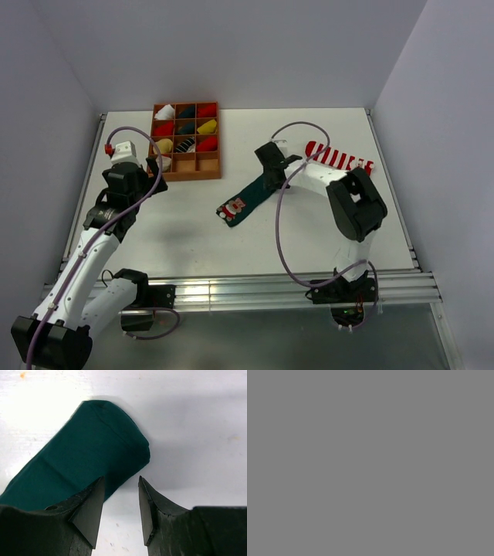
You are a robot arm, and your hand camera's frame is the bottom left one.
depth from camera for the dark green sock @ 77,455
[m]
About 0.152 metres.

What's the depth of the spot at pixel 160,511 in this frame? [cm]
About 6.9 centimetres.

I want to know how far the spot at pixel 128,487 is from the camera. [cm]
About 17.3 centimetres.

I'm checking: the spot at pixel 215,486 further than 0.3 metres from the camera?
No.

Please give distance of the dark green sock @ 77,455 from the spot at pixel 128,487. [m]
About 0.067 metres.

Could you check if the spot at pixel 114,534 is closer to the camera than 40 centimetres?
Yes.

